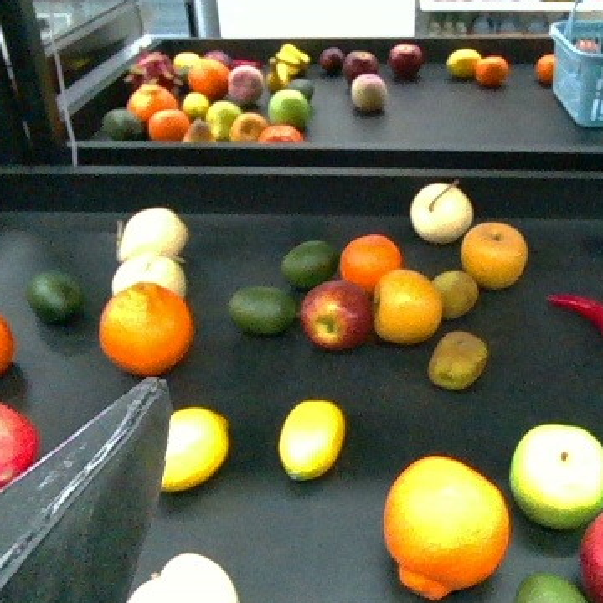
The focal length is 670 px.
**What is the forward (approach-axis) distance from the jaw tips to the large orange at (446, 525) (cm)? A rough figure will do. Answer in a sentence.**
Counting only the direction the gripper points, the large orange at (446, 525) is ahead of the jaw tips by 25 centimetres.

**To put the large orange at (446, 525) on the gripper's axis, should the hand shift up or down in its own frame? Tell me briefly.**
Go down.

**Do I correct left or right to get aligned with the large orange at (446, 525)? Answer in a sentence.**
With respect to the fingers, the large orange at (446, 525) is located on the right.

